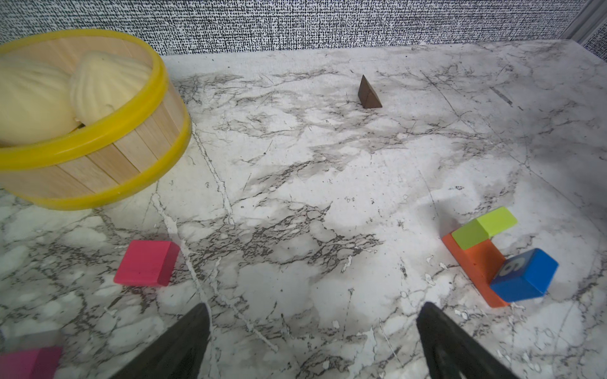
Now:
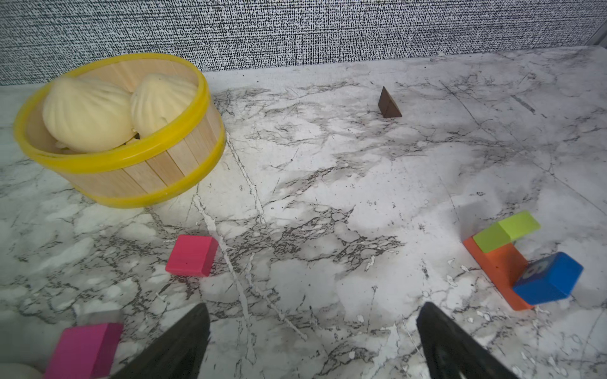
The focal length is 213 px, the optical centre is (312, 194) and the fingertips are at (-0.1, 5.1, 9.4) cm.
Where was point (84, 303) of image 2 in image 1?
[15, 323]
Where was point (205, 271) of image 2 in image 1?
[163, 280]
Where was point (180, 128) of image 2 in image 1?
[129, 117]
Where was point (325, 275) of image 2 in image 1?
[298, 279]
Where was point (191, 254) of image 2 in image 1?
[145, 262]
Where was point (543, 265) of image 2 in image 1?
[520, 262]
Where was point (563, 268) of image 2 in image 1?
[540, 265]
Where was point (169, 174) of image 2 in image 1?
[120, 171]
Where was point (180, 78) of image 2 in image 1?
[130, 59]
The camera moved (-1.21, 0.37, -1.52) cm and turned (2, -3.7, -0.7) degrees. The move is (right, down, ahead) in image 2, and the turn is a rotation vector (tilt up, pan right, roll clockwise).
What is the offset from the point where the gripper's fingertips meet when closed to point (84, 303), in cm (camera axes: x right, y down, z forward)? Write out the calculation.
Same point in image 1: (15, 323)
Lens distortion: small
Corrected for the turn = (15, 323) rotated by (-2, 3.7, 0.7) degrees = (45, 319)
Disparity in x = 45 − 84 = -39 px
Pixels from centre = 45 − 312 = -267 px
Depth = (focal length × move right − pixels from centre × move ahead) / disparity = (213 × (-1.21) − (-267) × (-1.52)) / (-39) = (-257.73 − 405.84) / (-39) = -663.57 / (-39) = 17.0 cm
Right of the camera ≈ -18.3 cm
Down from the camera ≈ 8.1 cm
Offset = (right, down, depth) − fingertips = (-18.3, 8.1, 17.0) − (-0.1, 5.1, 9.4) = (-18.2, 3.0, 7.6) cm
Between the fingers? no
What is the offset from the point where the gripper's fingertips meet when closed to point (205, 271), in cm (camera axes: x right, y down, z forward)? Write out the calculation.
Same point in image 1: (163, 280)
Lens distortion: small
Corrected for the turn = (163, 280) rotated by (-2, 3.7, 0.7) degrees = (180, 283)
Disparity in x = 180 − 205 = -25 px
Pixels from centre = 180 − 312 = -132 px
Depth = (focal length × move right − pixels from centre × move ahead) / disparity = (213 × (-1.21) − (-132) × (-1.52)) / (-25) = (-257.73 − 200.64) / (-25) = -458.37 / (-25) = 18.3 cm
Right of the camera ≈ -9.2 cm
Down from the camera ≈ 6.2 cm
Offset = (right, down, depth) − fingertips = (-9.2, 6.2, 18.3) − (-0.1, 5.1, 9.4) = (-9.1, 1.1, 8.9) cm
Between the fingers? no
